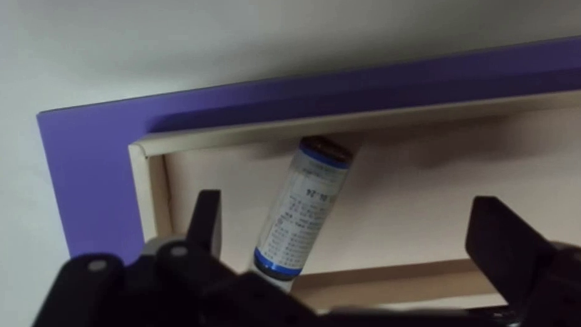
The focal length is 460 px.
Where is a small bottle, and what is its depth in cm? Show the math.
Location: (301, 207)
Edges: (275, 201), (324, 222)
Size in the image = sqrt((324 - 275)^2 + (222 - 201)^2) = 53 px
Real size: about 2.3 cm
Depth = focal length * real size / size in the image = 460 * 2.3 / 53 = 20.0 cm
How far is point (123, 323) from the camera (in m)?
0.112
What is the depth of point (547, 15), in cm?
20.8
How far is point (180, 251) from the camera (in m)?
0.114
